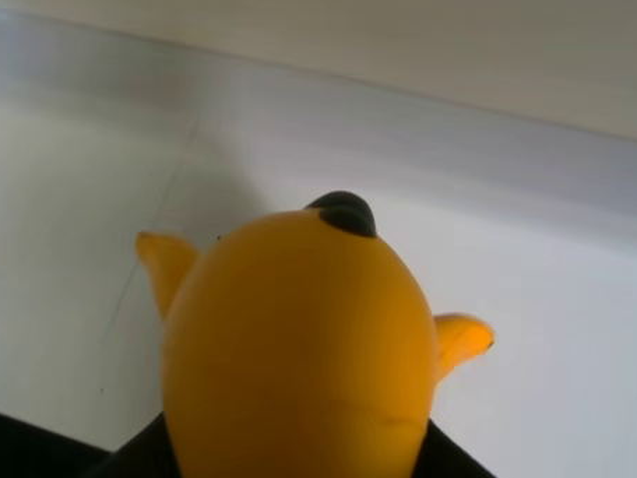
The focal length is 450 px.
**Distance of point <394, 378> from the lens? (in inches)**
3.1 inches

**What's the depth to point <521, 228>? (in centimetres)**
21.5 centimetres

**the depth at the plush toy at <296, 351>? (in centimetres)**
7.2 centimetres

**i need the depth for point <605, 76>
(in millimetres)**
217 millimetres

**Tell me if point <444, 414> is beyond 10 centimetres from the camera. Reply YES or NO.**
YES

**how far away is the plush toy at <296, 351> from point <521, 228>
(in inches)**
6.8 inches

